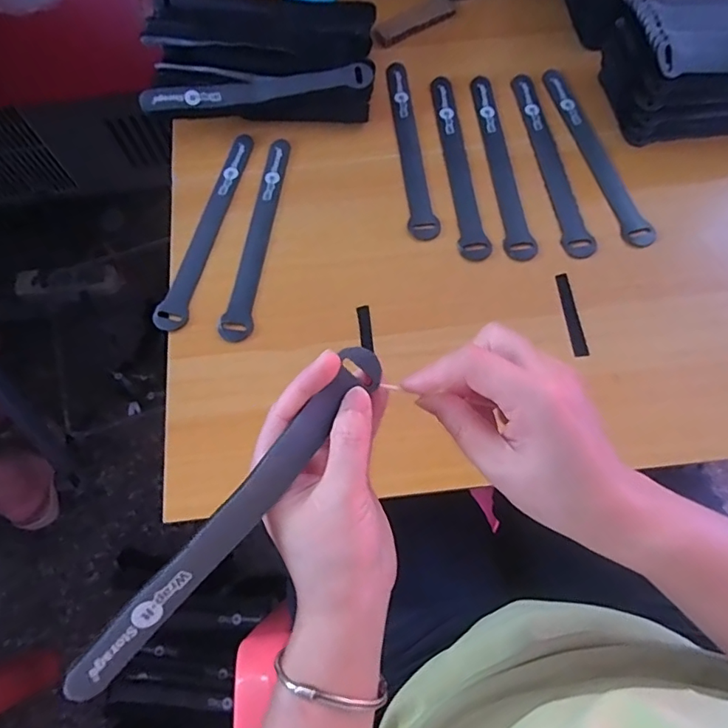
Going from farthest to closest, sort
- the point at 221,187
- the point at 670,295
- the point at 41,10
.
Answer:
the point at 41,10 > the point at 221,187 > the point at 670,295

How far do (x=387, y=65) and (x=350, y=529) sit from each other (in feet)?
1.570

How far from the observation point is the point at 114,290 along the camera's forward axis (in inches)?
41.61

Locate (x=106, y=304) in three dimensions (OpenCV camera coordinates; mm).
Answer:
(-530, -122, 1044)

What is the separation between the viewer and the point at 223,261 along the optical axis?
0.434 metres

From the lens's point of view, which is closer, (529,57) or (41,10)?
(529,57)

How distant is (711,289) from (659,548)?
0.892 ft

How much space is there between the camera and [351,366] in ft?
0.868

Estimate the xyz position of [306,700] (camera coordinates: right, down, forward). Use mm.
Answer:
(-27, 156, 235)

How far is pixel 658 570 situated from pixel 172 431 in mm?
320

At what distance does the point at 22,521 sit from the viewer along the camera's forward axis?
749 mm

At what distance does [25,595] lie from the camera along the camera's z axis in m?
0.817

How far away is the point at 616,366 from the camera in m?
0.387

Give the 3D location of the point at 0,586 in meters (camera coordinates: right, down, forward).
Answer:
(-0.593, 0.363, 0.828)

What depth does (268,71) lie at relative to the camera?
49.8cm

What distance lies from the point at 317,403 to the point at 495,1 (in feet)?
1.812

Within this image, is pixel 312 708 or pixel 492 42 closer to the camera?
pixel 312 708

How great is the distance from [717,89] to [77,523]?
1002 millimetres

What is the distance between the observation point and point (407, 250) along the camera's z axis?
428 millimetres

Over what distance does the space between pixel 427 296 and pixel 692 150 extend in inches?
11.97

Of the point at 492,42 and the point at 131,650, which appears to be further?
the point at 492,42

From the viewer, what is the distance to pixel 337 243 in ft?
1.412

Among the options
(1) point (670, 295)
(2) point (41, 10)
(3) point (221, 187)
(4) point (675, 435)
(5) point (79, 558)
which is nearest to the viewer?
(4) point (675, 435)
